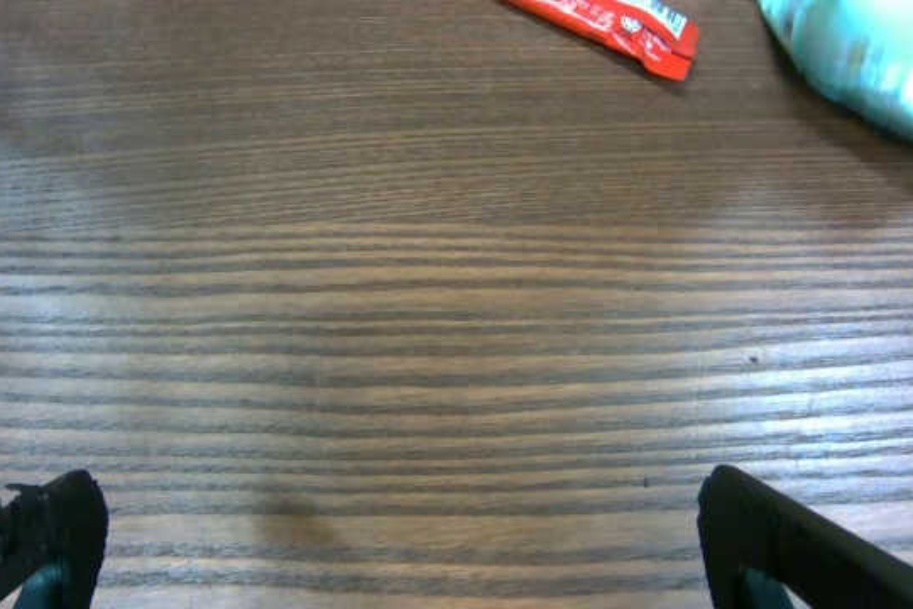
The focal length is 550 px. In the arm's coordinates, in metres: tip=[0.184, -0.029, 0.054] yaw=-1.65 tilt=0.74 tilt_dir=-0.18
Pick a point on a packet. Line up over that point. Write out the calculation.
Packet: at (871, 49)
Spot straight below the gripper: (391, 484)
Error right in the image ≈ 0.166 m
Error up in the image ≈ 0.148 m
Image right, in the arm's axes = (cos(yaw), sin(yaw)) = (cos(-1.65), sin(-1.65)) = (-0.079, -0.997)
Image up, in the arm's axes = (-sin(yaw), cos(yaw)) = (0.997, -0.079)
Move = error right × image right + error up × image up = 0.166 × (-0.079, -0.997) + 0.148 × (0.997, -0.079) = (0.134, -0.177) m
New position = tip + move = (0.184, -0.029) + (0.134, -0.177) = (0.318, -0.206) m
Distance to move = √(0.134² + (-0.177)²) = 0.222 m
Lined up already (within 0.02 m)? 0.222 ≥ 0.02, so no
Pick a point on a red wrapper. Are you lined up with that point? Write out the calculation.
Red wrapper: at (638, 26)
Spot straight below the gripper: (391, 484)
Error right in the image ≈ 0.088 m
Error up in the image ≈ 0.164 m
Image right, in the arm's axes = (cos(yaw), sin(yaw)) = (cos(-1.65), sin(-1.65)) = (-0.079, -0.997)
Image up, in the arm's axes = (-sin(yaw), cos(yaw)) = (0.997, -0.079)
Move = error right × image right + error up × image up = 0.088 × (-0.079, -0.997) + 0.164 × (0.997, -0.079) = (0.157, -0.101) m
New position = tip + move = (0.184, -0.029) + (0.157, -0.101) = (0.341, -0.130) m
Distance to move = √(0.157² + (-0.101)²) = 0.187 m
Lined up (within 0.02 m)? 0.187 ≥ 0.02, so no
